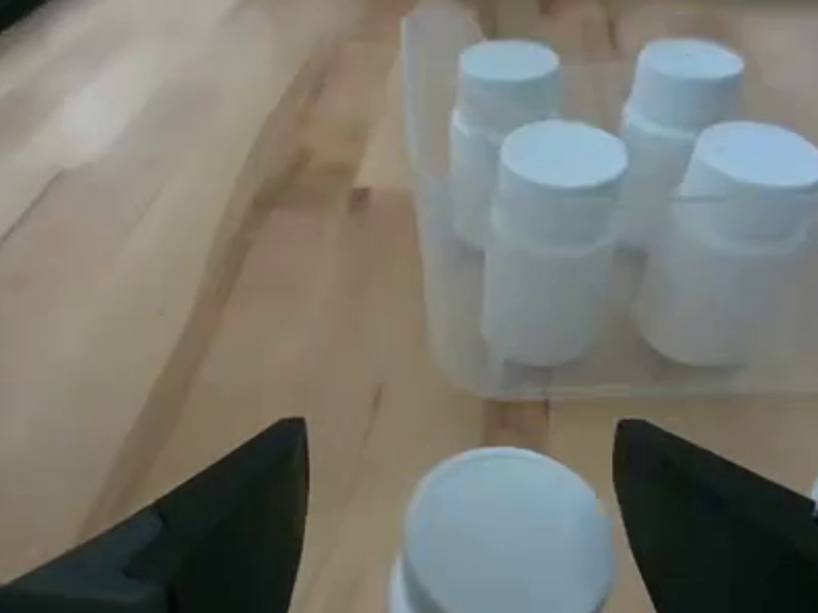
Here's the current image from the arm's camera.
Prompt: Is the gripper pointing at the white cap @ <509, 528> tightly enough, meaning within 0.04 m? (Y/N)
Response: Y

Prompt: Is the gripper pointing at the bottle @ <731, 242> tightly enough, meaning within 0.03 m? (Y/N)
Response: N

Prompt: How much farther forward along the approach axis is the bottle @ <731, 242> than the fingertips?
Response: 9.2 cm

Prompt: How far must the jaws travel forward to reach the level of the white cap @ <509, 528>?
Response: 0.5 cm

